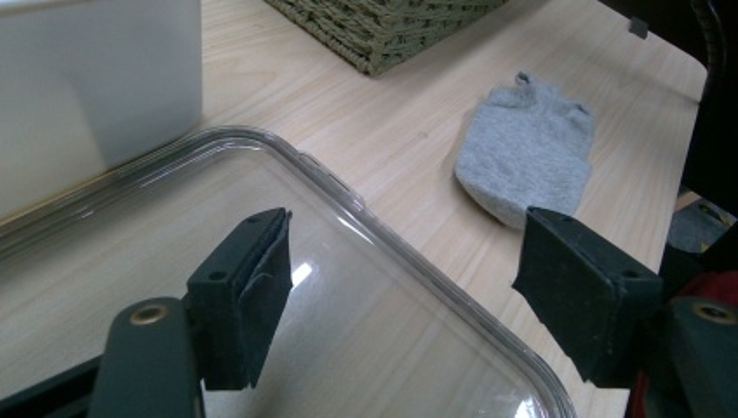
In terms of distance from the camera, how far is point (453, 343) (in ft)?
0.497

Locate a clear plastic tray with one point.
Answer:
[362,213]

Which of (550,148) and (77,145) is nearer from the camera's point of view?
(77,145)

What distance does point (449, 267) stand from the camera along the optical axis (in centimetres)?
17.5

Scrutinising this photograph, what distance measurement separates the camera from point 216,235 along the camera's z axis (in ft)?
0.496

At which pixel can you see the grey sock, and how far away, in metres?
(526, 143), 0.233 metres

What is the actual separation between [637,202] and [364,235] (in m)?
0.190

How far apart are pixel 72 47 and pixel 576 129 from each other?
27.2cm

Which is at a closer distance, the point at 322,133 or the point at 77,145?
the point at 77,145

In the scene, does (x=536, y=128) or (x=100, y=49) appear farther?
(x=536, y=128)

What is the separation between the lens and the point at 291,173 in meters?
0.178

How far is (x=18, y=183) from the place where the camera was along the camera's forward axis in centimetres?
12.5

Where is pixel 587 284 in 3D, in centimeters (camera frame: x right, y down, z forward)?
(4.3, 1.5, 7.5)

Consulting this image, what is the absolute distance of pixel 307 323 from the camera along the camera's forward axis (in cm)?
14.1

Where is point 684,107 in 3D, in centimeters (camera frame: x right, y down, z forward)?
(28.7, -9.3, 34.1)

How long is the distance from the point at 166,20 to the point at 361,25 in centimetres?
12.5

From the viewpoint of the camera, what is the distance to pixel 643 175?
26.2cm

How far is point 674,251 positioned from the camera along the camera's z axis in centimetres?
32.4

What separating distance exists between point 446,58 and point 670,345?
0.255 meters
